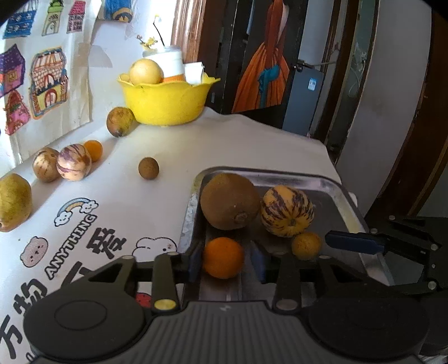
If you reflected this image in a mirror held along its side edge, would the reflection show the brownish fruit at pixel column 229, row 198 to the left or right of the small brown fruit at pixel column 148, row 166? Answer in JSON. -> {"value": "left"}
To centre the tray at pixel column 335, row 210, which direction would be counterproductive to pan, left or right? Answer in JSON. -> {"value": "left"}
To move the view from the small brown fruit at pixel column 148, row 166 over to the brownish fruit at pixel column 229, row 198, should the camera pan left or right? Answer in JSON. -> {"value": "right"}
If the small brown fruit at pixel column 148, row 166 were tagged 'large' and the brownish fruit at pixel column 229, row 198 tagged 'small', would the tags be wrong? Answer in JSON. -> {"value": "yes"}
